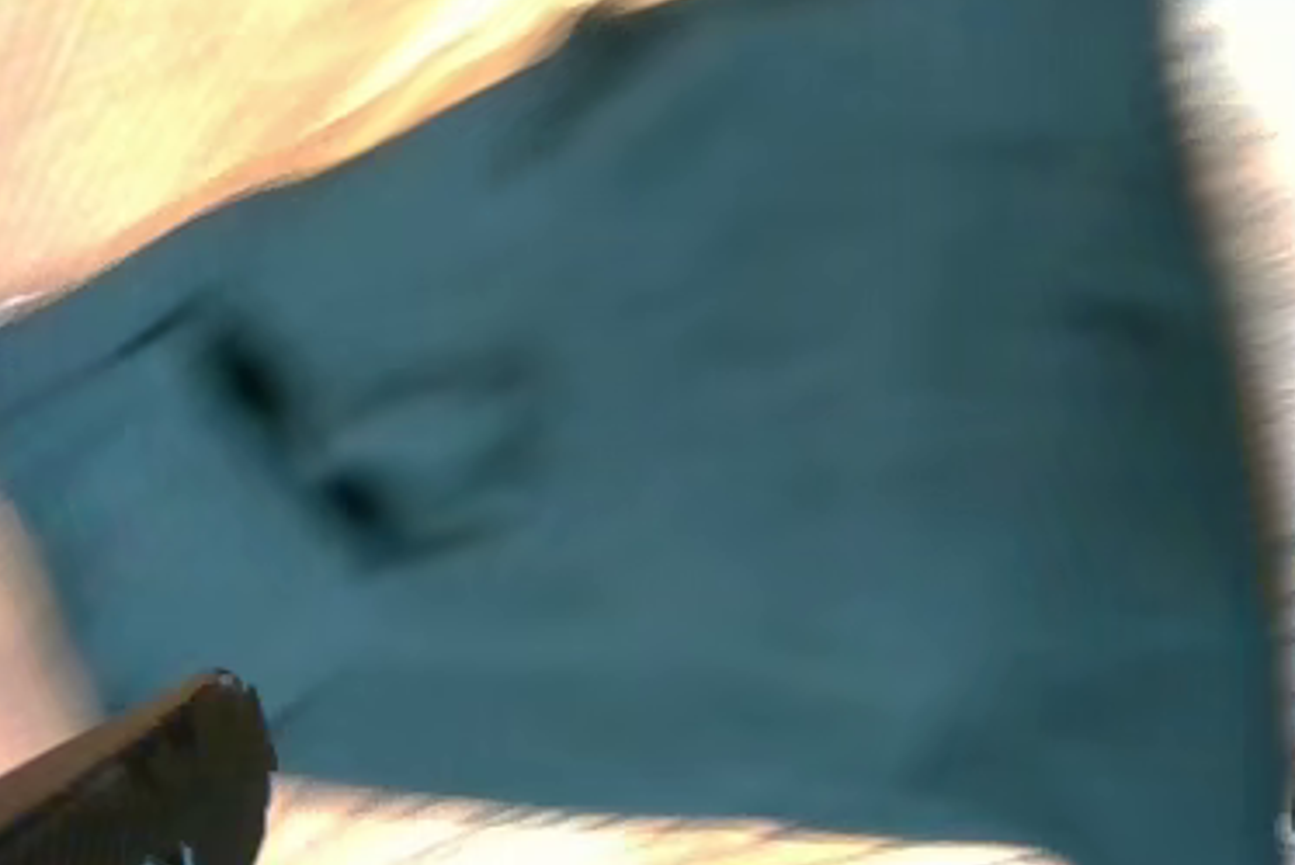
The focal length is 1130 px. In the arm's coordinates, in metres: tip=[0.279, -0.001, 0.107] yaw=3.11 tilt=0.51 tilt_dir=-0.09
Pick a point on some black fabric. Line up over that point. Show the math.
Black fabric: at (647, 435)
Going straight down, the gripper lands at: (1115, 302)
Offset right in the image ≈ -0.098 m
Offset up in the image ≈ -0.053 m
Image right, in the arm's axes = (cos(yaw), sin(yaw)) = (cos(3.11), sin(3.11)) = (-1.000, 0.032)
Image up, in the arm's axes = (-sin(yaw), cos(yaw)) = (-0.032, -1.000)
Move = offset right × image right + offset up × image up = -0.098 × (-1.000, 0.032) + (-0.053) × (-0.032, -1.000) = (0.100, 0.050) m
New position = tip + move = (0.279, -0.001) + (0.100, 0.050) = (0.379, 0.049) m
Distance to move = √(0.100² + 0.050²) = 0.112 m
Lined up already (within 0.02 m)? 0.112 ≥ 0.02, so no
